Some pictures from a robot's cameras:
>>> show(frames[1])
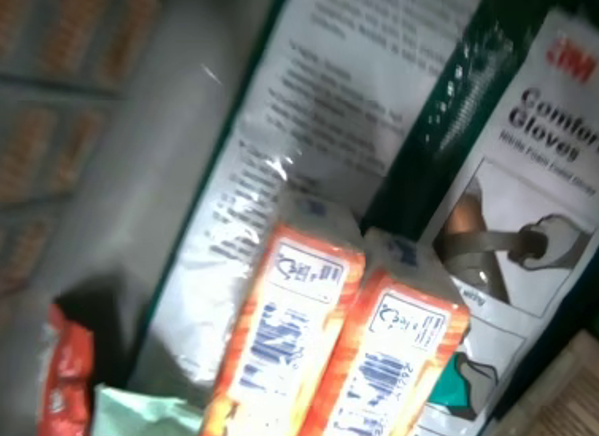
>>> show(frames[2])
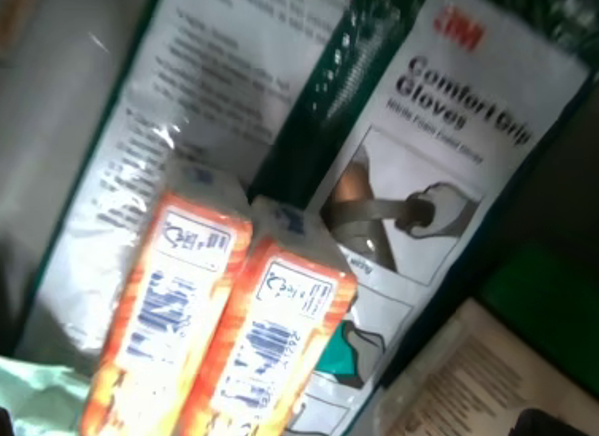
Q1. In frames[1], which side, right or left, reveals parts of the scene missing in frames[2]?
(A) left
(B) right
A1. (A)

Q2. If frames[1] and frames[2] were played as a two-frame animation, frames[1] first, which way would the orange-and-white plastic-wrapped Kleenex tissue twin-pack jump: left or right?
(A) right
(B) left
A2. (B)

